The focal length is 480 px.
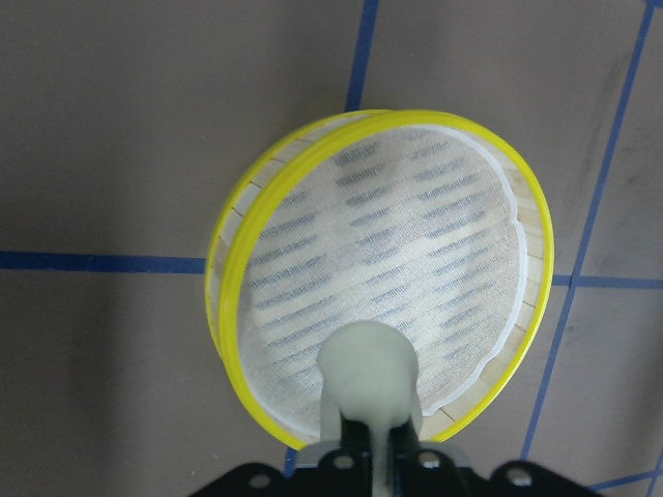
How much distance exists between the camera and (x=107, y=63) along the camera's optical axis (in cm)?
24.4

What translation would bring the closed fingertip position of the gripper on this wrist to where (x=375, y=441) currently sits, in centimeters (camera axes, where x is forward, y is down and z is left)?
(-2.4, -0.3, 0.1)

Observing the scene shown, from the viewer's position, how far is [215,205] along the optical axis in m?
0.284

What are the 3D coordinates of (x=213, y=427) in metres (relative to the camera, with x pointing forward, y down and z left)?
(0.322, 0.121, 0.082)

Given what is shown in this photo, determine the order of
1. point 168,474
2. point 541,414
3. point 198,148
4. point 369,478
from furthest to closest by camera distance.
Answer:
point 541,414 → point 168,474 → point 198,148 → point 369,478

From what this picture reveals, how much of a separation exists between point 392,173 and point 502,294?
0.405 feet

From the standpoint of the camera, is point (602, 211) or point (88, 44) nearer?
point (88, 44)

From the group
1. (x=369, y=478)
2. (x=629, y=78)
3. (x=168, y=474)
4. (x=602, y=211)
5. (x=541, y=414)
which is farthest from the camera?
(x=541, y=414)

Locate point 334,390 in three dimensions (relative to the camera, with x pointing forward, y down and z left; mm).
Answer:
(156, 47, 1)

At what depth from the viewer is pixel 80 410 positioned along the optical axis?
0.932ft

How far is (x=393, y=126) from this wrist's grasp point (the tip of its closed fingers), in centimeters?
15.2

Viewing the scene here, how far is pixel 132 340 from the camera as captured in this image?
0.285 meters

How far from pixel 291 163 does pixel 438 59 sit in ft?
0.474

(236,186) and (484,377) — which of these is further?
(484,377)

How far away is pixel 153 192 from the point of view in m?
0.268

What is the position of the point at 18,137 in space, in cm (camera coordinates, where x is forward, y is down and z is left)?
(23.7, -5.5, 15.8)

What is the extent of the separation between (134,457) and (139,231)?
14.8 centimetres

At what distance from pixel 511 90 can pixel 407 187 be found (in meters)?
0.120

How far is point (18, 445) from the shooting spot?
275mm

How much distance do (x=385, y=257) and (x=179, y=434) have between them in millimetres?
178

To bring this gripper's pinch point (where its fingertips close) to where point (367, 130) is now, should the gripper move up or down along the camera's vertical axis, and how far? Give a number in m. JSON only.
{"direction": "up", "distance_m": 0.118}

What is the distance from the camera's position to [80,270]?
264 mm

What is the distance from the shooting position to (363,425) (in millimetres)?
135

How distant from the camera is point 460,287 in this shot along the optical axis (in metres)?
0.334

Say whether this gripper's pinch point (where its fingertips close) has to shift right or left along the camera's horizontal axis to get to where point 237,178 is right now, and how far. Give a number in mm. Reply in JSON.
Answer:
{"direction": "left", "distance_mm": 70}

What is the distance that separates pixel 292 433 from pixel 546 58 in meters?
0.313

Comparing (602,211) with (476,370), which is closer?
(476,370)
